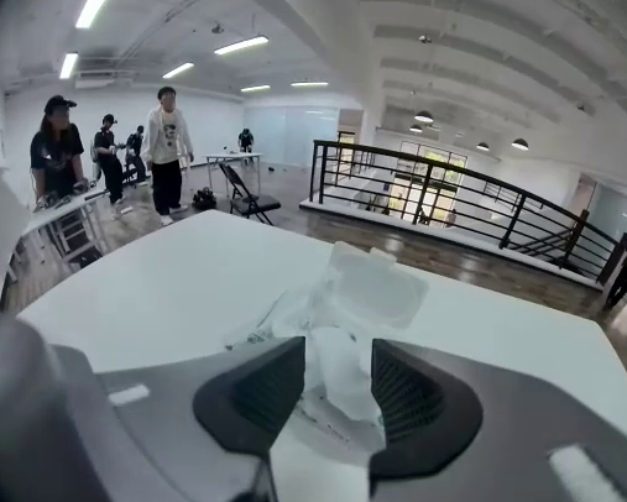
- For my depth test, please say which of point 423,247 and point 213,273 is the farther object. Use a full sentence.
- Comparing point 213,273 and point 423,247, the more distant object is point 423,247.
- Can you tell how far point 335,226 is from the camera in centimetres? No need to be exact. Use a full sentence.
- Along the camera's viewing axis, point 335,226 is 228 cm out.
- What's the camera depth reading for point 491,354 in centimetres? No need to be exact. Use a full sentence.
- The scene depth at point 491,354 is 17 cm.
- Find the depth of point 359,233. [centimetres] No need to be exact. Use a full sentence.
- From the lens, point 359,233 is about 216 cm away.
- What's the distance from my viewpoint to point 225,287 in centimetres? No need to be exact. Use a full sentence.
- From the lens, point 225,287 is about 28 cm away.
- What's the 3D distance point 423,247 to point 359,233 in centimetres? No need to be exact. Use a full sentence.
- The direct distance between point 423,247 and point 359,233 works out to 79 cm.
- Distance of point 491,340 from the lens in centimetres? No need to be exact. Use a full sentence.
- Point 491,340 sits 18 cm from the camera.
